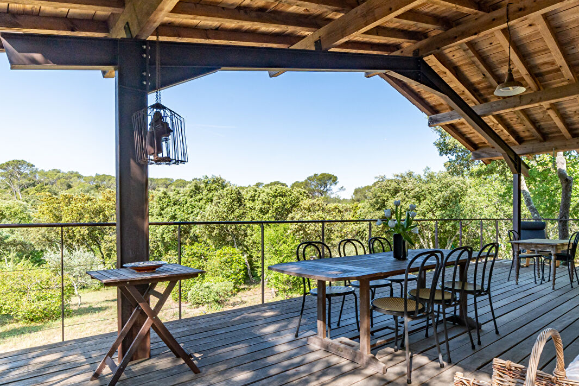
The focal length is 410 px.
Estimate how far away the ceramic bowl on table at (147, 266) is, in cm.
256.8
